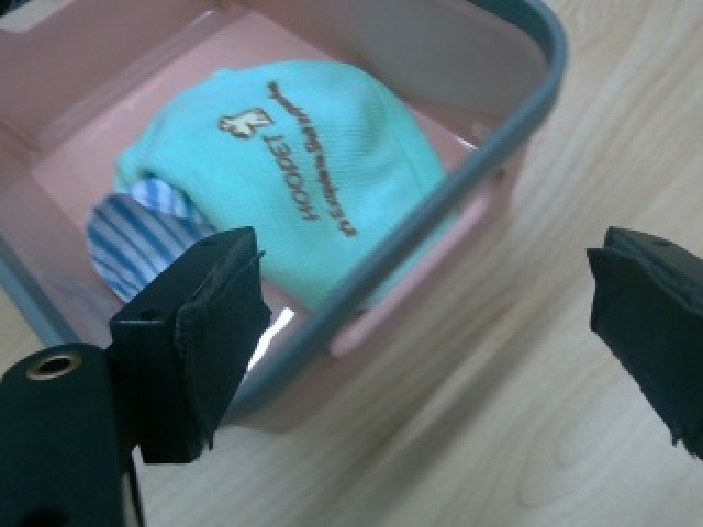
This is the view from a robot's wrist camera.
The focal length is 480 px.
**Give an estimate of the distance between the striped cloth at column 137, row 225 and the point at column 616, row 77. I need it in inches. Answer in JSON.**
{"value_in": 10.2}

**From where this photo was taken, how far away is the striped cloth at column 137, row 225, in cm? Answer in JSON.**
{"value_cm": 21.7}

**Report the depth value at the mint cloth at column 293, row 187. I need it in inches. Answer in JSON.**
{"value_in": 8.5}

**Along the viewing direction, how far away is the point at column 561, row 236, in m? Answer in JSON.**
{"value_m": 0.219}

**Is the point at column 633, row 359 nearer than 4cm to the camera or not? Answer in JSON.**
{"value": false}

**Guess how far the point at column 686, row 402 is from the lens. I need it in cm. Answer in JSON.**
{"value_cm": 7.2}

